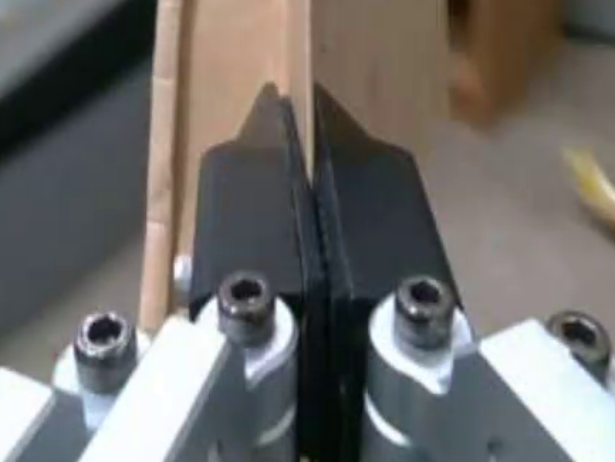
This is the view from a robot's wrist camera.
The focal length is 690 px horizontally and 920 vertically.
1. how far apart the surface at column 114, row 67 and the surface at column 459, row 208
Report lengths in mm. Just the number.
538
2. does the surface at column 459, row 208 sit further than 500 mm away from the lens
Yes
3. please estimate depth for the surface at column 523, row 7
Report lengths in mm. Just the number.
1163
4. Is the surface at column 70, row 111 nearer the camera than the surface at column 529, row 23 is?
Yes
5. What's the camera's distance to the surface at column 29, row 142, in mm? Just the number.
914
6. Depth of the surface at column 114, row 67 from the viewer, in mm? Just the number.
991
